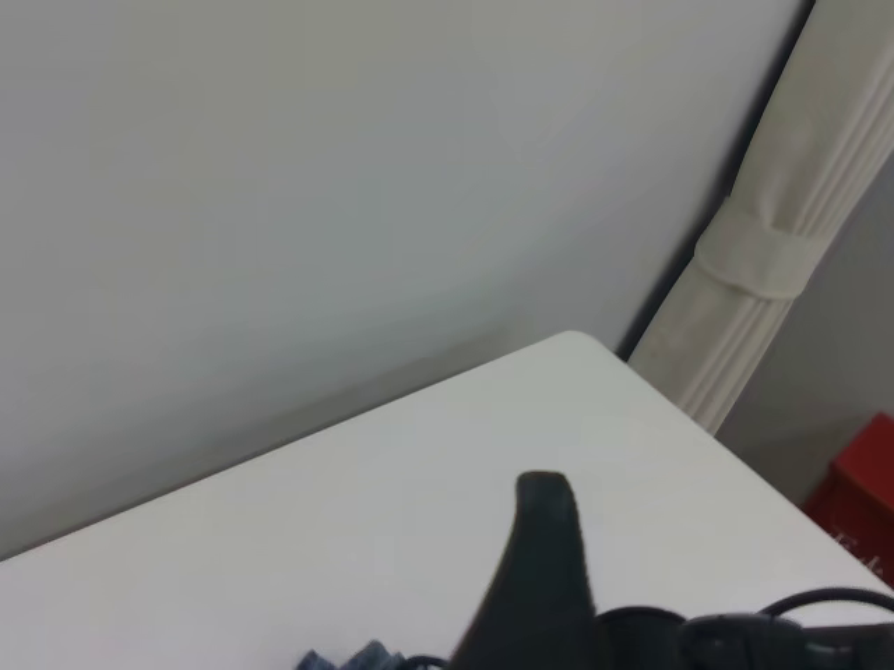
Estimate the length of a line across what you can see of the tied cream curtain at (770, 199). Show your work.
True size ≈ 16.0 cm
Edges: (735, 181), (835, 234)
Size in pixels = sqrt((835 - 735)^2 + (234 - 181)^2) = 113 px
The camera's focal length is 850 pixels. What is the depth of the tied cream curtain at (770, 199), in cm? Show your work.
Depth = focal length * true size / size in pixels = 850 * 16.0 / 113 = 120.4 cm
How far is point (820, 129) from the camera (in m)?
1.101
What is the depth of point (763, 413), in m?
1.657
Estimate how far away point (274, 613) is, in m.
0.604
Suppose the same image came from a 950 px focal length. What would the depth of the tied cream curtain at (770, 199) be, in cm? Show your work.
Depth = focal length * true size / size in pixels = 950 * 16.0 / 113 = 134.5 cm
